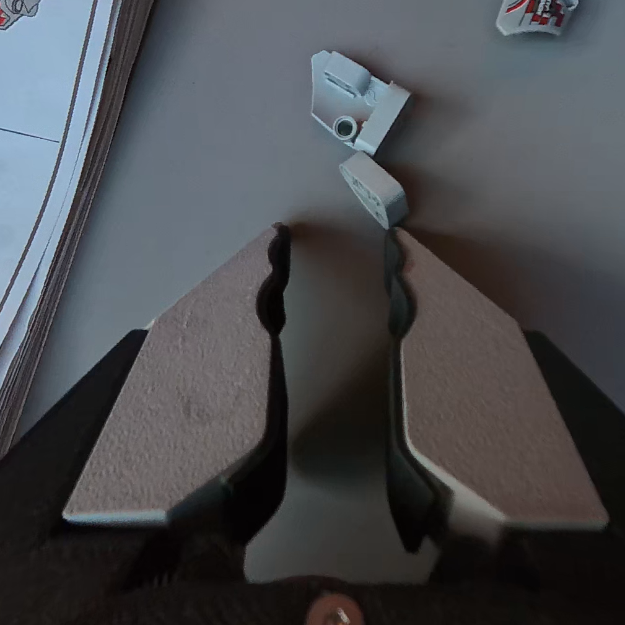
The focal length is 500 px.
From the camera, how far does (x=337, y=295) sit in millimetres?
151

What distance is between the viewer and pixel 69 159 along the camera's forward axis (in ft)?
0.501

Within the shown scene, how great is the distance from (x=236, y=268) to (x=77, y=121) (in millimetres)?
83

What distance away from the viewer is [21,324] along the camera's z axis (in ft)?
0.485

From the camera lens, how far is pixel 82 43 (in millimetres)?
150

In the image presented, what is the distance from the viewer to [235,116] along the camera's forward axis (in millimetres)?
162

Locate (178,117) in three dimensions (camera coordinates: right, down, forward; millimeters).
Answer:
(-44, -65, 163)

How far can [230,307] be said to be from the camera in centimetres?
10.1

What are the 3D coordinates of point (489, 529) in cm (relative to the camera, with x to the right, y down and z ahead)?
(2.3, 2.7, 6.4)

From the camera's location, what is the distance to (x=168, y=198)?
0.159 meters

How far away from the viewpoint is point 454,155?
157 mm

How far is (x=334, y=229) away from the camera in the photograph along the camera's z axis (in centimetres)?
15.4

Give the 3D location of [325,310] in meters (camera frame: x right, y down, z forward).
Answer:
(0.005, -0.001, 0.150)
